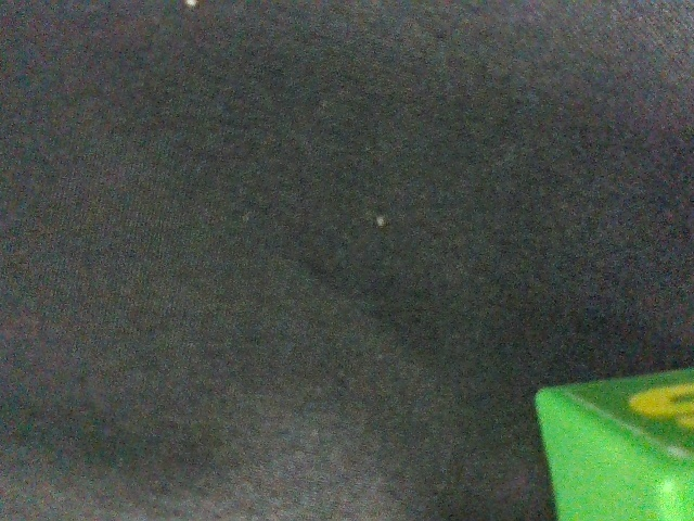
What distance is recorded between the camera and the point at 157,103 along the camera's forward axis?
92mm

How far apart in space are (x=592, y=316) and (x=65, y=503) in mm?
77

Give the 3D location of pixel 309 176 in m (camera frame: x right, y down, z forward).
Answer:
(-0.005, -0.012, 0.092)

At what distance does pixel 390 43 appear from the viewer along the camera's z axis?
0.300ft

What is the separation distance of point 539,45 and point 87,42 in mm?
62

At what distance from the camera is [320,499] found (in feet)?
0.299

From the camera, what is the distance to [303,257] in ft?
0.300

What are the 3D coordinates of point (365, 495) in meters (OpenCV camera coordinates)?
(0.002, 0.032, 0.091)

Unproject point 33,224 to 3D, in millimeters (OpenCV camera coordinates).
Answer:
(-44, -5, 92)

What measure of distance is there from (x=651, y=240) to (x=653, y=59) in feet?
0.081

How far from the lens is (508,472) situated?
0.091m

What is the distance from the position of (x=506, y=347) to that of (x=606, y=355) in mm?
13

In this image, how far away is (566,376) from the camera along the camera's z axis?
0.091 metres

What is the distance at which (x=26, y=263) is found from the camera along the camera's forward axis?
0.092 m

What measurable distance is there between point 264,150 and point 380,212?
0.060ft

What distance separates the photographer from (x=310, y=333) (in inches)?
3.60

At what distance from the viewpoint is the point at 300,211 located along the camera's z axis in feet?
0.300

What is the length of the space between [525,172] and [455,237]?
13 millimetres
